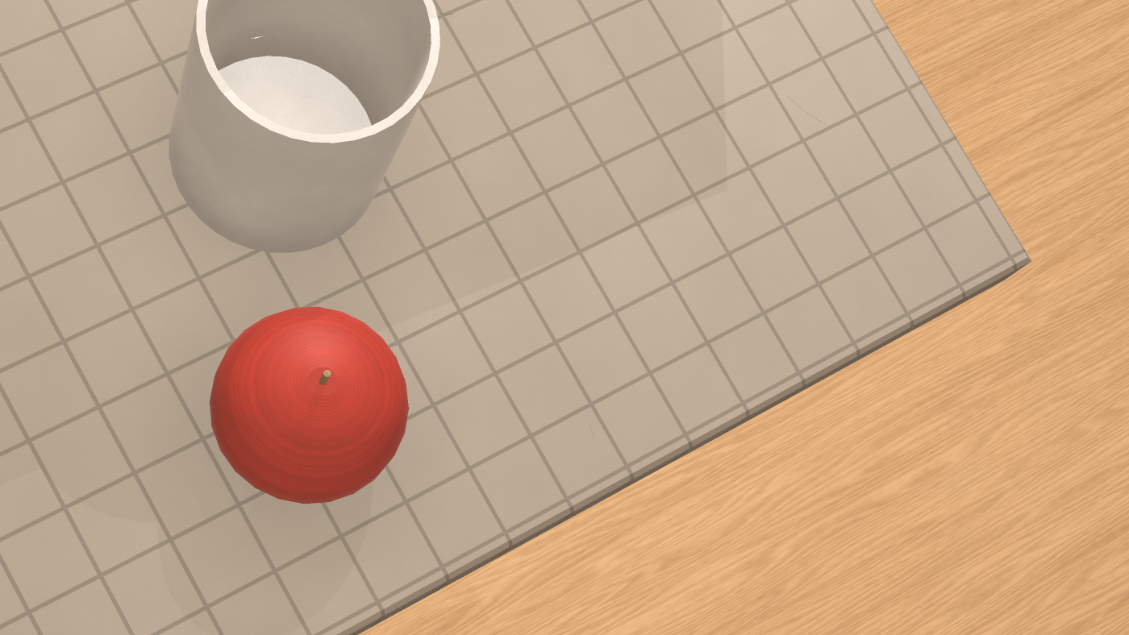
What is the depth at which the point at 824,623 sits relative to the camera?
149.3cm

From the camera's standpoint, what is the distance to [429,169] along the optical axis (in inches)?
32.71

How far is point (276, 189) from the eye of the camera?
744 millimetres

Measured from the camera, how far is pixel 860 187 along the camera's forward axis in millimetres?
875

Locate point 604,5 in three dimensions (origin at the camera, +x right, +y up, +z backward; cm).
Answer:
(1.6, 12.5, -87.0)

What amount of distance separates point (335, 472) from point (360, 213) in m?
0.11

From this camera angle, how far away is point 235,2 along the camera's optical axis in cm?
76.1

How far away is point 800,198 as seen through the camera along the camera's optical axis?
867 mm

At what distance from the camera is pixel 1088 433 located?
62.49 inches

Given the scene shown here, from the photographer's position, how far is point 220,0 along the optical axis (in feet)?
2.44

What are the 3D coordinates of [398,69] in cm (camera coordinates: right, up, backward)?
(-5.9, 8.9, -77.4)

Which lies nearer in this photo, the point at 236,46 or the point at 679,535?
the point at 236,46

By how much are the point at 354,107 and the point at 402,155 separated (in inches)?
1.02

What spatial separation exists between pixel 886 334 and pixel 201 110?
0.29 metres

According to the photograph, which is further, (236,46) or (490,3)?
(490,3)

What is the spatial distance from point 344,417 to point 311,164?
0.09 metres

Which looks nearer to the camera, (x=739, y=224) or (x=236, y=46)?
(x=236, y=46)

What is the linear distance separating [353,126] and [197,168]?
78 millimetres

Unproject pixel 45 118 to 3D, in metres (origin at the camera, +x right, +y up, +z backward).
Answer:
(-0.191, 0.073, -0.799)

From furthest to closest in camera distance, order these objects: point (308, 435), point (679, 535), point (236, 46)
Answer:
point (679, 535) > point (236, 46) > point (308, 435)

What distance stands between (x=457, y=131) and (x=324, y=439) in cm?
16.2

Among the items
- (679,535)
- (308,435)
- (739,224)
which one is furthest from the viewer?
(679,535)

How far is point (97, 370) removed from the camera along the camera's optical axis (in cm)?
77.6
